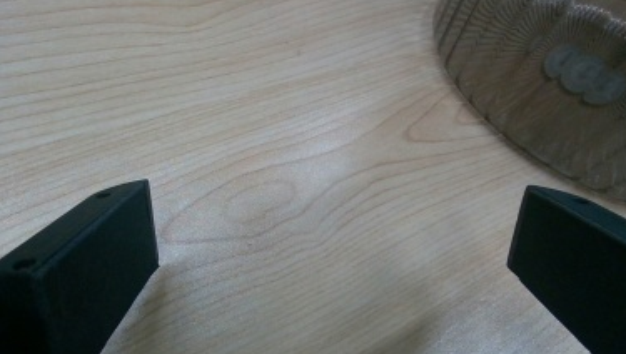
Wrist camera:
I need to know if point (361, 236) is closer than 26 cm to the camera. yes
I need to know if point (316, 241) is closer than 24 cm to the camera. yes
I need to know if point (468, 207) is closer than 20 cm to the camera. yes
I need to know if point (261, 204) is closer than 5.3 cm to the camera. no
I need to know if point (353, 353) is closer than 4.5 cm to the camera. no
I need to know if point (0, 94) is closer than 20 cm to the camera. yes
